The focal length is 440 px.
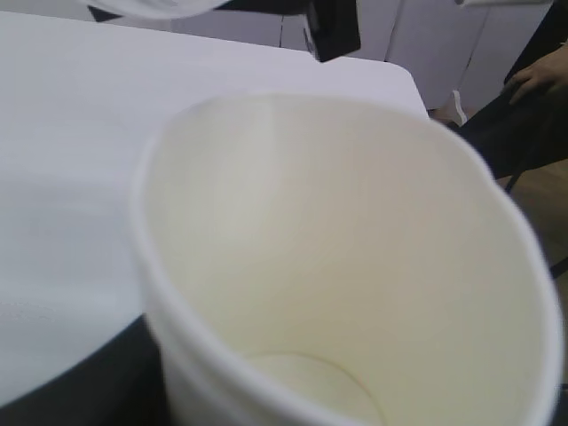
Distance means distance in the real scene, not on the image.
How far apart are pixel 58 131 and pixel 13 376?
7.89 inches

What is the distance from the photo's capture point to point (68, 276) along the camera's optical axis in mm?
234

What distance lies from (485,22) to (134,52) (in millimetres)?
1066

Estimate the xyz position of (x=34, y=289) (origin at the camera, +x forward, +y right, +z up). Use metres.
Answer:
(0.225, -0.128, -0.047)

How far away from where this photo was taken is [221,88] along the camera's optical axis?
42.2 cm

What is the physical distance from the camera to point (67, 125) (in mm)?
343

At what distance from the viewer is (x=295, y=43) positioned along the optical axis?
121.6 centimetres

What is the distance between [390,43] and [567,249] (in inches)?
30.73

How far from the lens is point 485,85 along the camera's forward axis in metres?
1.326

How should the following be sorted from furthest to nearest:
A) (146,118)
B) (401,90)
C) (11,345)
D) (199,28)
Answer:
(199,28), (401,90), (146,118), (11,345)

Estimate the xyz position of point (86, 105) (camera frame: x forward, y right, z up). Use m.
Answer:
(0.369, -0.166, 0.078)

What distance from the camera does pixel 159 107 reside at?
0.381 meters

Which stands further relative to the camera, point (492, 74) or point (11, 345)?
point (492, 74)

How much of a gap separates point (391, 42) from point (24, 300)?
1.190 m

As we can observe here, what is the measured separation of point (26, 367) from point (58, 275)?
0.173 feet

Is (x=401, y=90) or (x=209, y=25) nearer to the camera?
(x=401, y=90)

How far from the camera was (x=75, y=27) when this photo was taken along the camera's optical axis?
1.611 feet

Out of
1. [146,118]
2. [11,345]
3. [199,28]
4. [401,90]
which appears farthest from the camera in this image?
[199,28]

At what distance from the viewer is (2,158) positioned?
30.2 cm

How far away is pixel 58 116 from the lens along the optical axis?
0.350m

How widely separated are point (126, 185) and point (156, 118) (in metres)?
0.092

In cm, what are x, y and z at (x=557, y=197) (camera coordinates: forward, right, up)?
(147.2, 91.4, 0.3)

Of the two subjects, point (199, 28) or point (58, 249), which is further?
point (199, 28)
